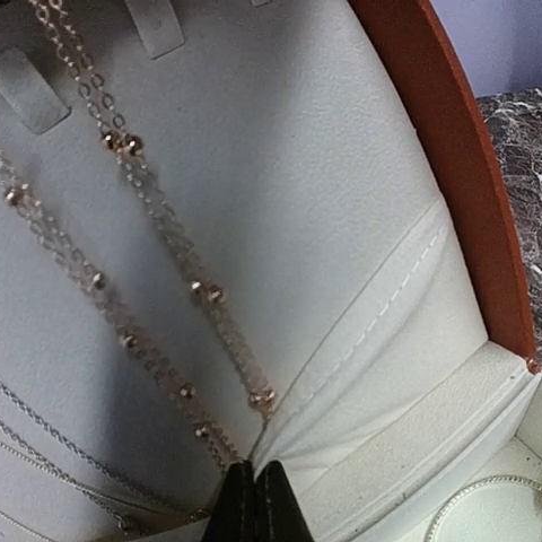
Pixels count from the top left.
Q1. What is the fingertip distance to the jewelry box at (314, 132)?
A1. The jewelry box at (314, 132) is 8.6 cm away.

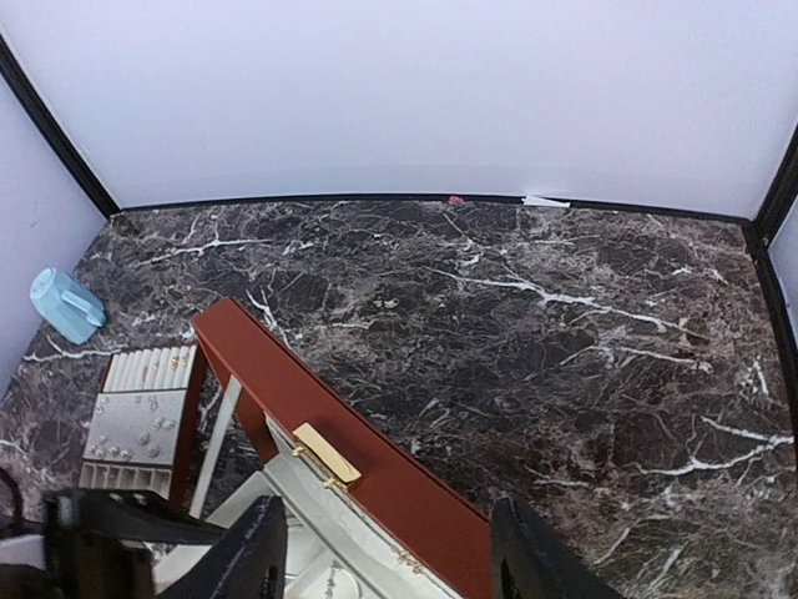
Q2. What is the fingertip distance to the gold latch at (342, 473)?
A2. The gold latch at (342, 473) is 5.8 cm away.

